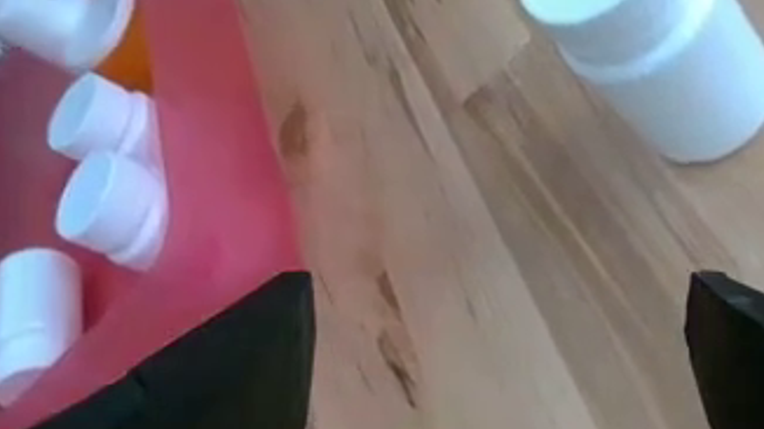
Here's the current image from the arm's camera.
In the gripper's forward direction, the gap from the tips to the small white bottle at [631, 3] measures 6.4 cm.
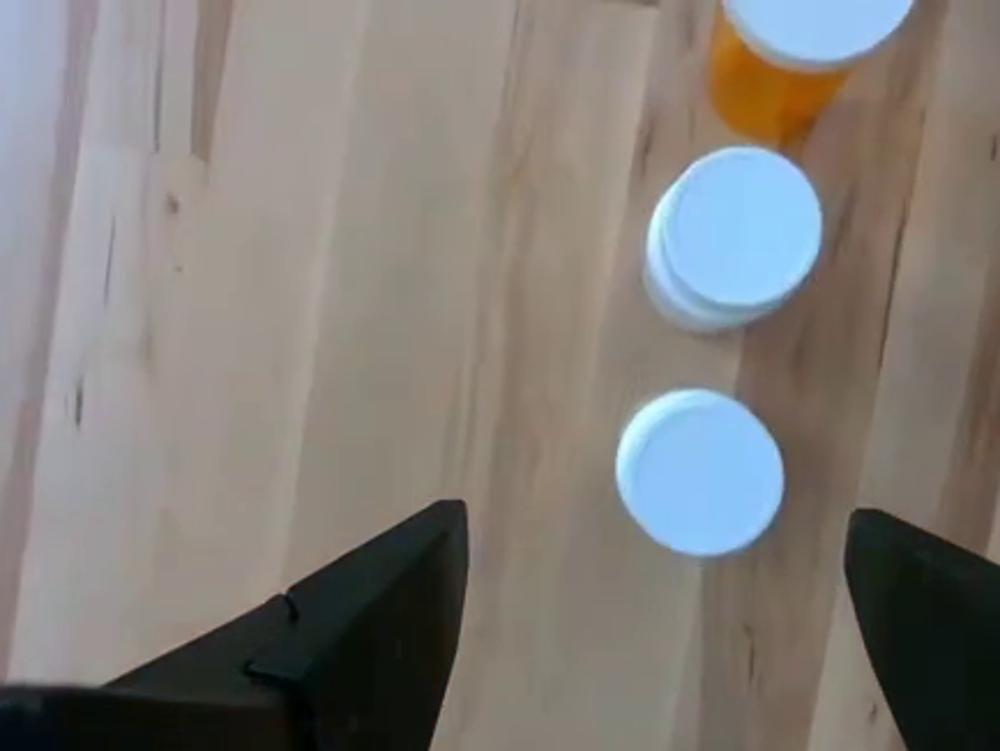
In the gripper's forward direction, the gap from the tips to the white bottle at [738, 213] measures 7.4 cm.
